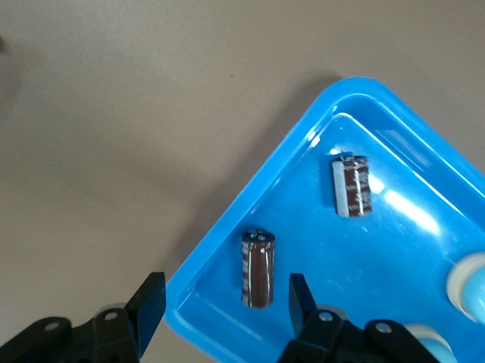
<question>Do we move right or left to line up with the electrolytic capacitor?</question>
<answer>Right</answer>
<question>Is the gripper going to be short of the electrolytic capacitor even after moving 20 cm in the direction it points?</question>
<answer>No</answer>
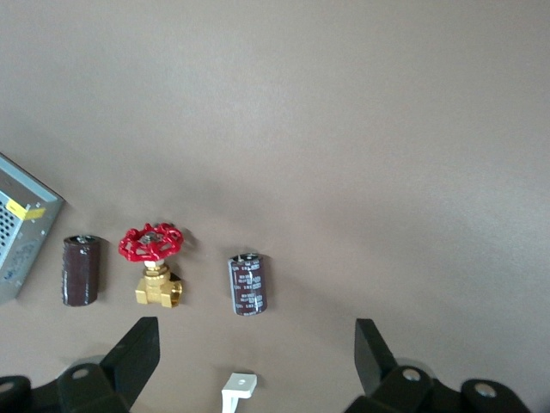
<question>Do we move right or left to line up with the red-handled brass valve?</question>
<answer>Left</answer>
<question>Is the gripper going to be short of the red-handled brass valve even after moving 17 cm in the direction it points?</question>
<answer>No</answer>
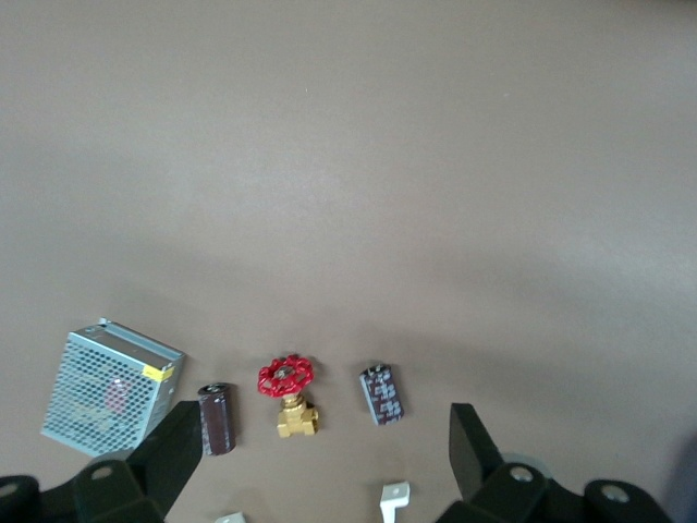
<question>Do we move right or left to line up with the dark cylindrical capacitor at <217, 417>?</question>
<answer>Left</answer>
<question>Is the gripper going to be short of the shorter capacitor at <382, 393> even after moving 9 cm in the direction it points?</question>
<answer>Yes</answer>
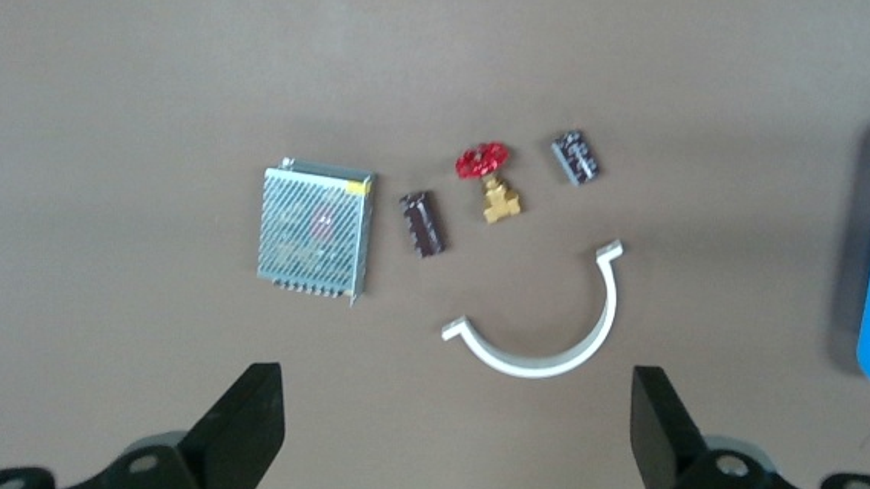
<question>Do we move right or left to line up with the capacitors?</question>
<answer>Left</answer>
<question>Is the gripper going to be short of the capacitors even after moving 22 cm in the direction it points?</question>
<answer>Yes</answer>
